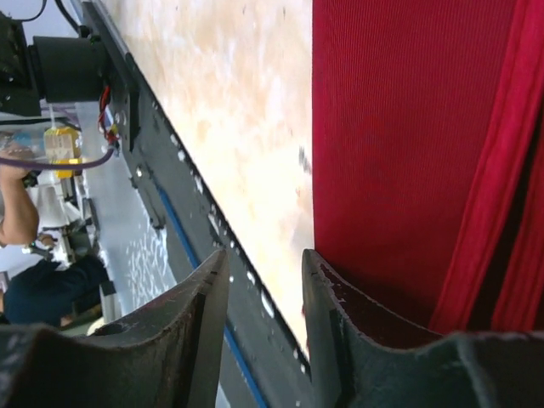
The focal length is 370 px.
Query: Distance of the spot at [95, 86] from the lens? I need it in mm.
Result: 368
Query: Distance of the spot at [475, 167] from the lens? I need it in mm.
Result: 85
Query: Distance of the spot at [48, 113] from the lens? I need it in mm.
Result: 724
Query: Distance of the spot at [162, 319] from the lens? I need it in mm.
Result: 80
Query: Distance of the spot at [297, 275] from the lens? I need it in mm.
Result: 164
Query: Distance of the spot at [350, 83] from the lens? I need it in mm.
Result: 109
